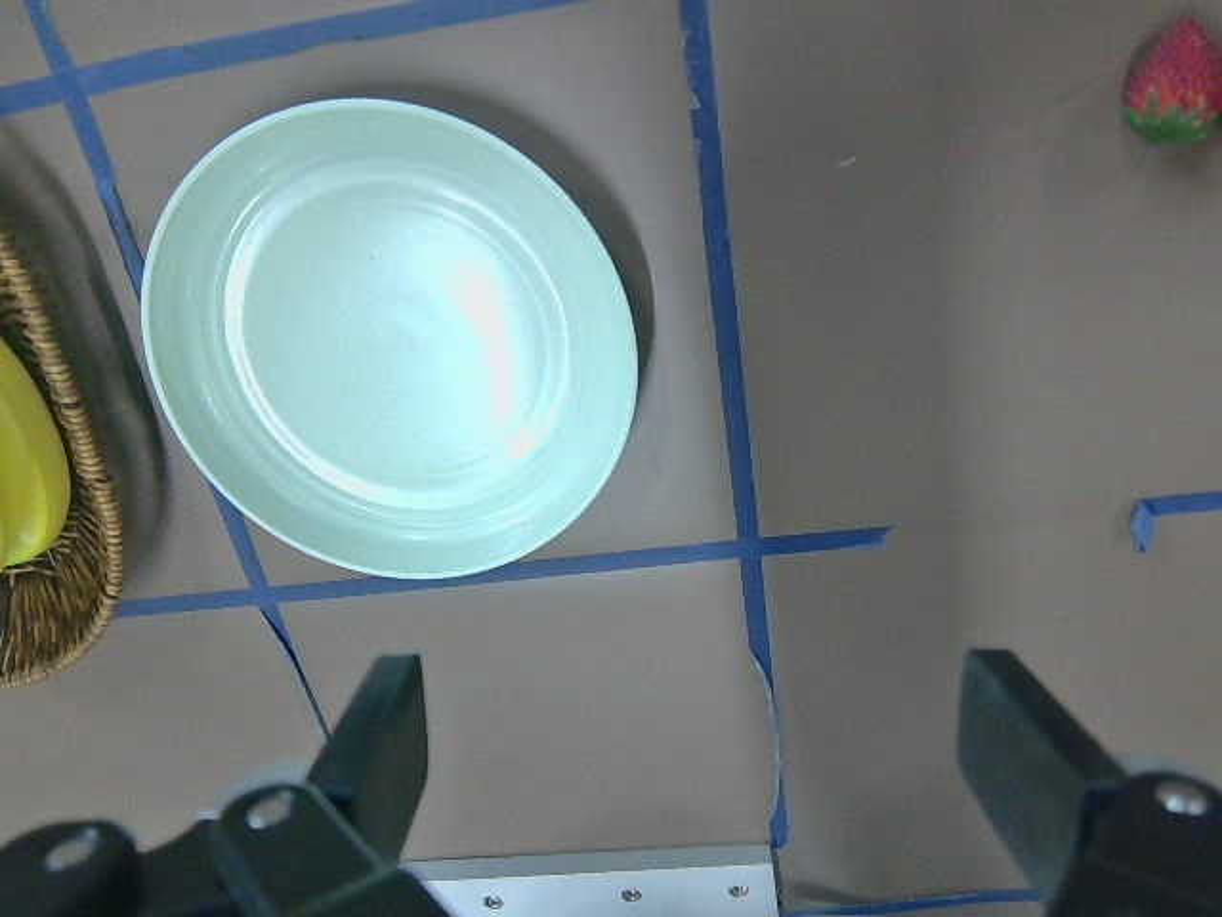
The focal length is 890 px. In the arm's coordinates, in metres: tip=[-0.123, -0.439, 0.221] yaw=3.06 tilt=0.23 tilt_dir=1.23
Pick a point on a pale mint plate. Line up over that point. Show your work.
Pale mint plate: pixel (392, 344)
Where the gripper would land: (695, 321)
Gap right in the image ≈ -0.124 m
Gap up in the image ≈ -0.007 m
Image right, in the arm's axes = (cos(yaw), sin(yaw)) = (cos(3.06), sin(3.06)) = (-0.997, 0.082)
Image up, in the arm's axes = (-sin(yaw), cos(yaw)) = (-0.082, -0.997)
Move = gap right · image right + gap up · image up = -0.124 · (-0.997, 0.082) + (-0.007) · (-0.082, -0.997) = (0.124, -0.003) m
Target = tip + move = (-0.123, -0.439) + (0.124, -0.003) = (0.001, -0.442) m
Distance to move = √(0.124² + (-0.003)²) = 0.124 m
Lined up already (within 0.02 m)? 0.124 ≥ 0.02, so no
